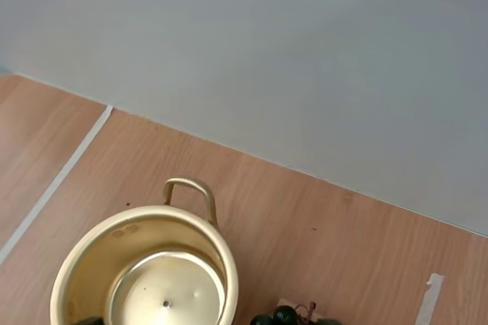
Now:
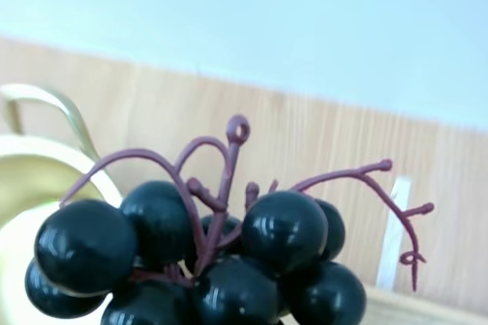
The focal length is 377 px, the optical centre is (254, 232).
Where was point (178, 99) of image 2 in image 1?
[272, 185]
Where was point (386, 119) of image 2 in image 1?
[430, 225]
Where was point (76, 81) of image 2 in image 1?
[199, 160]
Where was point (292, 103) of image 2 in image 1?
[358, 202]
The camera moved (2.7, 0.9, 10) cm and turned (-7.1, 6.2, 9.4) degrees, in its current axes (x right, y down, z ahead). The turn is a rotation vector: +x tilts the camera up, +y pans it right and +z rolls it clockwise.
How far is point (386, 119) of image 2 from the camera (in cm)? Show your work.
In image 1: (430, 225)
Lens distortion: small
Without the rotation = (430, 225) rotated by (7.1, -6.2, -9.4) degrees = (378, 155)
Shift in y = 155 - 119 = 36 px
Pixels from centre = 155 - 232 = -77 px
Depth = (focal length · move down - pixels from centre · move ahead) / shift = (377 · 0.9 - (-77) · 10) / 36 = (339.3 - (-770)) / 36 = 1109.3 / 36 = 30.8 cm
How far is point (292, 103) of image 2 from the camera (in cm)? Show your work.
In image 1: (358, 202)
Lens distortion: small
Without the rotation = (358, 202) rotated by (7.1, -6.2, -9.4) degrees = (307, 142)
Shift in y = 142 - 103 = 39 px
Pixels from centre = 142 - 232 = -90 px
Depth = (focal length · move down - pixels from centre · move ahead) / shift = (377 · 0.9 - (-90) · 10) / 39 = (339.3 - (-900)) / 39 = 1239.3 / 39 = 31.8 cm
